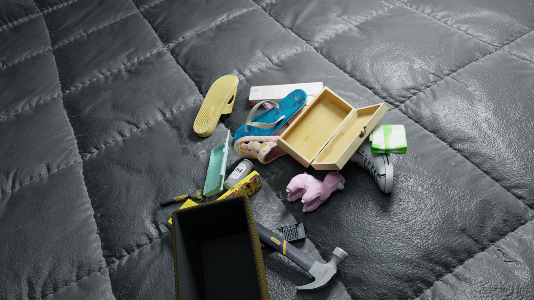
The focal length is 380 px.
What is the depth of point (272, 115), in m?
1.22
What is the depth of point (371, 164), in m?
1.06
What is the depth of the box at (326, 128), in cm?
113.9
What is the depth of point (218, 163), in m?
1.16
